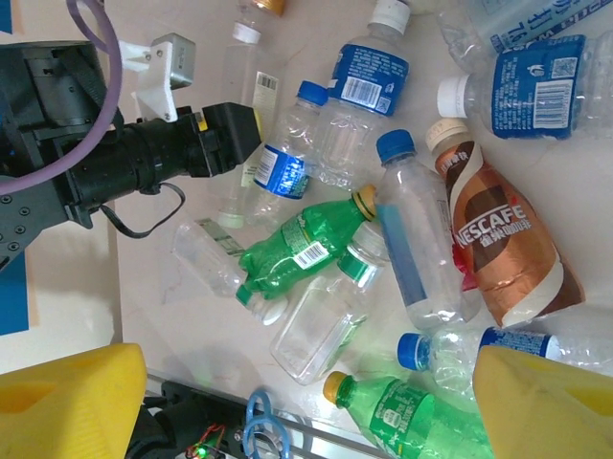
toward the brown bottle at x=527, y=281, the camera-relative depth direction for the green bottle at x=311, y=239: closer
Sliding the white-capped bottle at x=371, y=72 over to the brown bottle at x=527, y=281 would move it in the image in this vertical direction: down.
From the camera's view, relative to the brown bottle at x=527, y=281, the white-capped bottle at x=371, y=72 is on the left.
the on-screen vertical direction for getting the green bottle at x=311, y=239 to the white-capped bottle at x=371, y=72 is up
